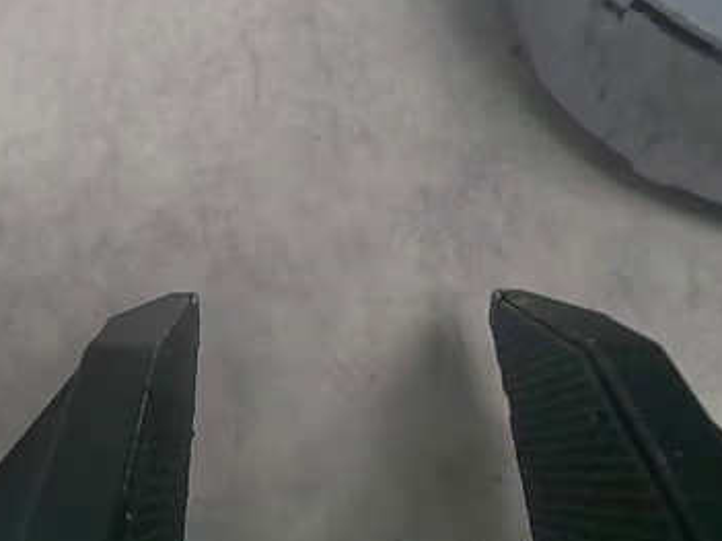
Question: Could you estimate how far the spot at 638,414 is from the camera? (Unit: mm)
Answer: roughly 72 millimeters

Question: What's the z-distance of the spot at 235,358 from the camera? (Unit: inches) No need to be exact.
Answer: roughly 4 inches

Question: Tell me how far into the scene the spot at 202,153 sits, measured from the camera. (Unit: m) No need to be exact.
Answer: roughly 0.13 meters

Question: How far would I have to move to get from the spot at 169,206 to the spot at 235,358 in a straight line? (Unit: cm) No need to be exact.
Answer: roughly 3 centimeters

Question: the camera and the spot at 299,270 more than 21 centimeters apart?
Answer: no

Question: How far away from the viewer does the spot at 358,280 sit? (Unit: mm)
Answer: roughly 119 millimeters

